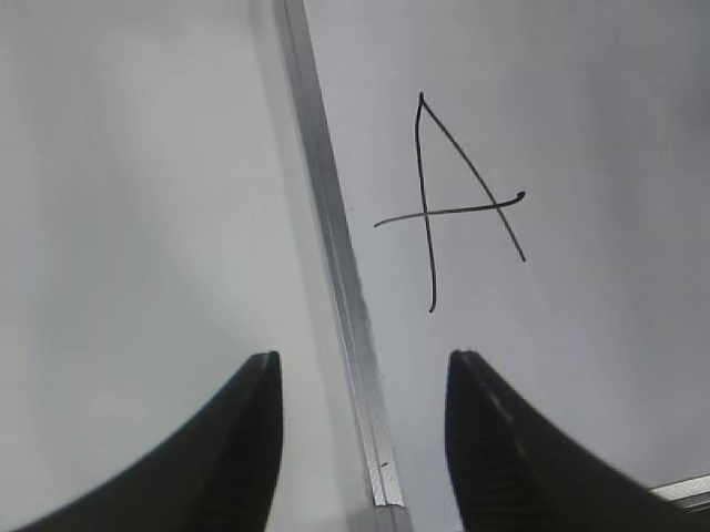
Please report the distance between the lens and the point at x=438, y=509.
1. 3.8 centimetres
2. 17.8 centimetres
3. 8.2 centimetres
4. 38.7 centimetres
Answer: 4
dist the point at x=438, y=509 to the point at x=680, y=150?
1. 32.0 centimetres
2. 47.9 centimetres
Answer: 1
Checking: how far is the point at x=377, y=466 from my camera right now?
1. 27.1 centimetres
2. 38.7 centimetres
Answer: 2
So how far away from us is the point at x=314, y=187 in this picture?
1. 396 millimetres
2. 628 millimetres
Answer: 1
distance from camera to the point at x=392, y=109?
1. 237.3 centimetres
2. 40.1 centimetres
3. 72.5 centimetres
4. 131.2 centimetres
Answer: 2
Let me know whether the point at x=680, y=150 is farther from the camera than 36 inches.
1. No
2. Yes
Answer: 1
